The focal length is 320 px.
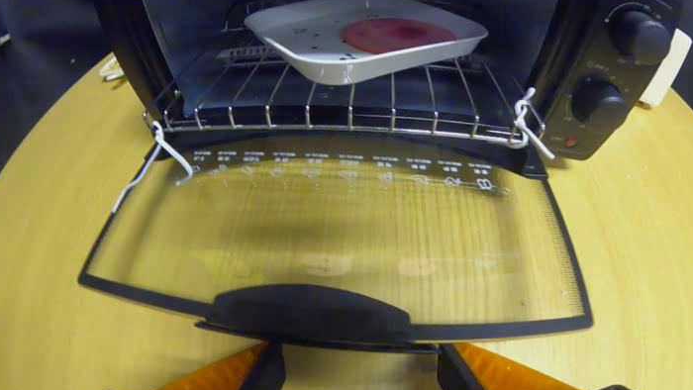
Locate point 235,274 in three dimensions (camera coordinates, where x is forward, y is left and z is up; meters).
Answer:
(0.184, 0.068, -0.054)

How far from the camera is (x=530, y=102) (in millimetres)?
170

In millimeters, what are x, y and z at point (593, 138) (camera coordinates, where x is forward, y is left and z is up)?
(179, -174, 51)

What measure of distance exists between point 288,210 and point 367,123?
0.081 meters

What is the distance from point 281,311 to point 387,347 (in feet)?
0.202

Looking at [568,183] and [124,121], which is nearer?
[568,183]

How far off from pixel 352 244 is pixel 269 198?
6.9cm

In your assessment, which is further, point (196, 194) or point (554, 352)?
point (196, 194)

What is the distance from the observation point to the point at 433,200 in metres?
0.211

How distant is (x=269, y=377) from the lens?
0.115 metres

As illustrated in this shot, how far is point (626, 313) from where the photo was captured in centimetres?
14.6

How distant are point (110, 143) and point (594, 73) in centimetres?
41.5

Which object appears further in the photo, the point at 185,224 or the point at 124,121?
the point at 124,121

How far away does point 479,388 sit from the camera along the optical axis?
0.088 meters

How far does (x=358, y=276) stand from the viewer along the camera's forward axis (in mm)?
180

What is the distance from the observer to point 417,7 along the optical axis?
226 millimetres

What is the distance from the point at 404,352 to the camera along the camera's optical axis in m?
0.150

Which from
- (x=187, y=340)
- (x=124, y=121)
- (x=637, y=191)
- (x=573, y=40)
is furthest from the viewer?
(x=124, y=121)

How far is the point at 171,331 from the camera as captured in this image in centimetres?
16.2

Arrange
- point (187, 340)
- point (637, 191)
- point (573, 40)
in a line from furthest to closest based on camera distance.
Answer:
point (637, 191) → point (187, 340) → point (573, 40)

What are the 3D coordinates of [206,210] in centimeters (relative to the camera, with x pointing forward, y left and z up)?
(21.5, 9.9, -1.1)

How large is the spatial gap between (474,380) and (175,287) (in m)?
0.177

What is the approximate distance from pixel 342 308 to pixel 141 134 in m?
0.271
